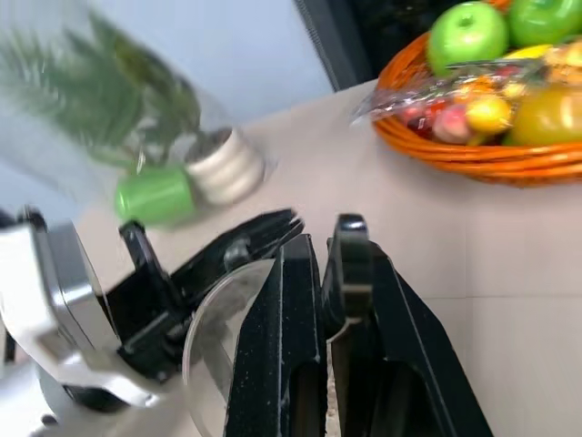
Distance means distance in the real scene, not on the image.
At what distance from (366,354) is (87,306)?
10.0cm

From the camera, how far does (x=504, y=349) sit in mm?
213

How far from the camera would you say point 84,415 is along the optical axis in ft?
0.56

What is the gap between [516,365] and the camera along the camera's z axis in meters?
0.20

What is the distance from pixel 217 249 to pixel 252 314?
105 millimetres

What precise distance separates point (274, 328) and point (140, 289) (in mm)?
129

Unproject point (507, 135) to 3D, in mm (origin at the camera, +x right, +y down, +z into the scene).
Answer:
(161, -60, 257)

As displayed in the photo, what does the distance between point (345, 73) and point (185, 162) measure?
41.5cm

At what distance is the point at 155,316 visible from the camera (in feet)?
0.52

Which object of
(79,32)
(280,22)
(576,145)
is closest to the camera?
(576,145)

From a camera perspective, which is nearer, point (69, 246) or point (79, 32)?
point (69, 246)

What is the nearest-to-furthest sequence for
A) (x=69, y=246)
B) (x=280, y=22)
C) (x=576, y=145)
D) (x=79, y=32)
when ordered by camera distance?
(x=69, y=246)
(x=576, y=145)
(x=79, y=32)
(x=280, y=22)

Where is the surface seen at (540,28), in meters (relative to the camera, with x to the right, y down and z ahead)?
(0.223, -0.165, 0.311)

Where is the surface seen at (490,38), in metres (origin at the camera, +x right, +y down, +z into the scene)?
(0.183, -0.160, 0.318)

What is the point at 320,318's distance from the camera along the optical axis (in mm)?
63

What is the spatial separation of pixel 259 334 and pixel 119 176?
0.41 metres

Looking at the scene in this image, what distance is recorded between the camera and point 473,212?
11.36 inches

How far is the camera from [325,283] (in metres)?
0.07

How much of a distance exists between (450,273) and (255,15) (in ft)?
1.96

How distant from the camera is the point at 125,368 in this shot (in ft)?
0.51

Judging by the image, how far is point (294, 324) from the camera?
2.43 inches

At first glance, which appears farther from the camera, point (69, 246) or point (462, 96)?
point (462, 96)

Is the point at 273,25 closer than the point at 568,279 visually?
No
